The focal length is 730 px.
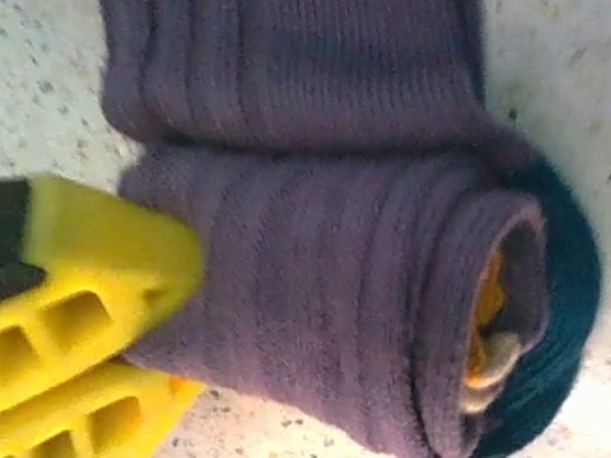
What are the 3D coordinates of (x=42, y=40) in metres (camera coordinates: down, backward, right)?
(-0.049, -0.200, -0.068)

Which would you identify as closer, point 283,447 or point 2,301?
point 2,301

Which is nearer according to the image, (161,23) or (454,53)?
(454,53)

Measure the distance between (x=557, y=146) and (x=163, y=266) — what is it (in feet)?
0.25

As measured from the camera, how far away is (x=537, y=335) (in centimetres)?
12.3

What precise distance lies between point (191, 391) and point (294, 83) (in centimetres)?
6.6

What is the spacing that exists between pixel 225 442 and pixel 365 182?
99 mm

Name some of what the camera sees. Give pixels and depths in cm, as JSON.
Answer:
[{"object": "tight roll", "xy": [339, 305], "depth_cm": 11.9}]

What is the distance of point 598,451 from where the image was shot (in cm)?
14.0

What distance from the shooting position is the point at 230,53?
15.1 centimetres

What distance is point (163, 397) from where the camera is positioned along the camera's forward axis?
14.9 cm

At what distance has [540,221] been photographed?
116 mm

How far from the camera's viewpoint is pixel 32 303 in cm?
12.7

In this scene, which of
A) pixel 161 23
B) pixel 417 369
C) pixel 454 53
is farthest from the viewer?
pixel 161 23

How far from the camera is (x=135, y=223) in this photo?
0.476ft

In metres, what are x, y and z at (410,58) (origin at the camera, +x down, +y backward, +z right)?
(-0.031, -0.136, 0.019)

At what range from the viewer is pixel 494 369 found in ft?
0.39

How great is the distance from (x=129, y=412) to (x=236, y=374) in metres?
0.03
